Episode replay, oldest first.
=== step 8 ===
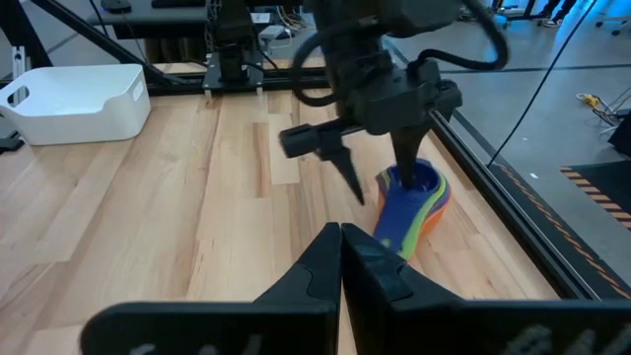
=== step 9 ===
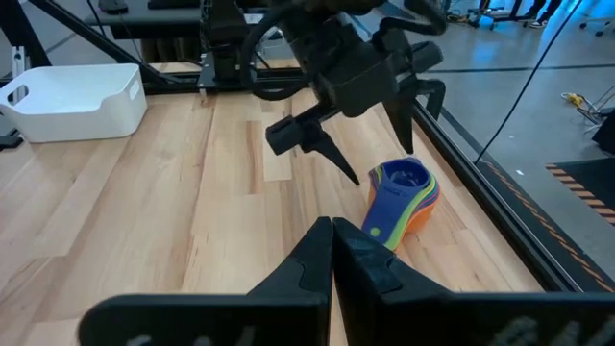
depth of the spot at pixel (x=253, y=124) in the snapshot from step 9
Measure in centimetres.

58.1

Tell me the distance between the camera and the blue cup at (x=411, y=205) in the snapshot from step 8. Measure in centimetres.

33.3

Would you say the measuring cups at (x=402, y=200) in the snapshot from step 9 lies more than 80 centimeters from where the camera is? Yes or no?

No.

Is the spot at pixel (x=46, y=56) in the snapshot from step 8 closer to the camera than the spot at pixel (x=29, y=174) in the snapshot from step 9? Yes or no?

No.

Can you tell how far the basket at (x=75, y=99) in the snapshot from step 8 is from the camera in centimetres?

57.9

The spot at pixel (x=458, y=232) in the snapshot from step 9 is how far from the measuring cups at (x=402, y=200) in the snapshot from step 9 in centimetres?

11.8

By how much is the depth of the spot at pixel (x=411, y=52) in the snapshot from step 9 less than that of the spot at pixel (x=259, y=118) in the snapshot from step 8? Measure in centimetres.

32.7

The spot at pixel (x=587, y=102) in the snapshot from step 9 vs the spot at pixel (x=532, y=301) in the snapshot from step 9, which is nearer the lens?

spot at pixel (x=532, y=301) in the snapshot from step 9

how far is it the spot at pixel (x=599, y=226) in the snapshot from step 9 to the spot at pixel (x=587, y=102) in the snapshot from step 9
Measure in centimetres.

148.2

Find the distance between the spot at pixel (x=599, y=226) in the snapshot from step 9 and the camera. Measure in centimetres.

149.4

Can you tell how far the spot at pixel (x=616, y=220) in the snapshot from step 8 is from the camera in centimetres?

154.6

